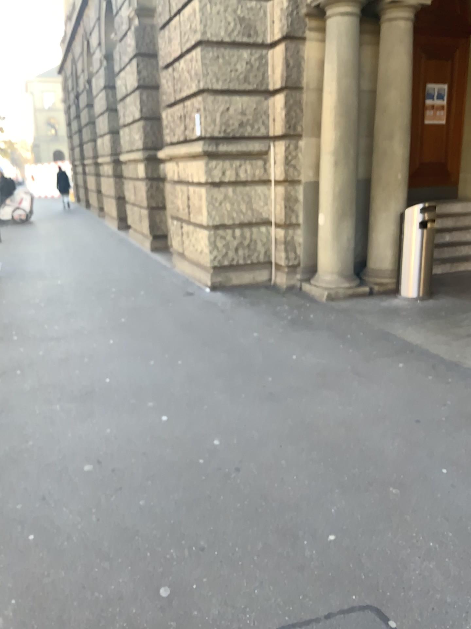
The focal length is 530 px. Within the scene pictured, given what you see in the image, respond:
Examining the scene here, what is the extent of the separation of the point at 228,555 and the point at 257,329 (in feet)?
9.46

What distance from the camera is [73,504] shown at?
2.46m

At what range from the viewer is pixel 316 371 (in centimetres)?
397

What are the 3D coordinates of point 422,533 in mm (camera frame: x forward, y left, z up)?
(2246, -798, -959)

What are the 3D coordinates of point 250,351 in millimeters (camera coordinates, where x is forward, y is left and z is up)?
(4367, -130, -362)

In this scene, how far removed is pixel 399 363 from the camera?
4031 mm

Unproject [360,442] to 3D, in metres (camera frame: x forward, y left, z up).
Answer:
(2.96, -0.71, -0.76)

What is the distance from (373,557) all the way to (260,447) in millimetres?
951

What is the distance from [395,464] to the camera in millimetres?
2742

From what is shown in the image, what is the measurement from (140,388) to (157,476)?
1.13 metres

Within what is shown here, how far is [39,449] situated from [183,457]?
0.82 metres

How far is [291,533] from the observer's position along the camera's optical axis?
2.25 m

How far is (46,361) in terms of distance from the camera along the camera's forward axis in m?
4.24

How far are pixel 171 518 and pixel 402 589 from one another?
3.25ft

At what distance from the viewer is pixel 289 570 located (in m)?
2.05

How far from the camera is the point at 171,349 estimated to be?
14.6ft

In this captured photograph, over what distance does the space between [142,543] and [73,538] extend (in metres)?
0.30

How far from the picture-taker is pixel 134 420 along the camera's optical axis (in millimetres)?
3268
